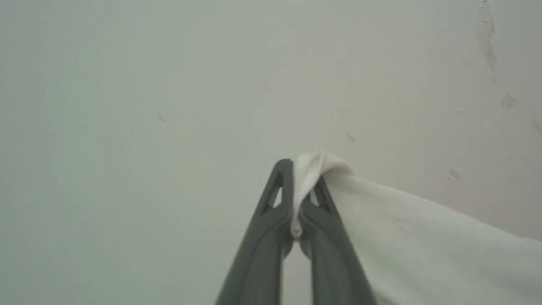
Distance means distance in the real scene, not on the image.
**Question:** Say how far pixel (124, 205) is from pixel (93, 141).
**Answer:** 73mm

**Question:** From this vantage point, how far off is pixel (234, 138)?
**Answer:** 317mm

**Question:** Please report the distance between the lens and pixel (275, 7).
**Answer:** 297mm

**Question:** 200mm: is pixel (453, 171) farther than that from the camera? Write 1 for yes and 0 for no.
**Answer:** 1

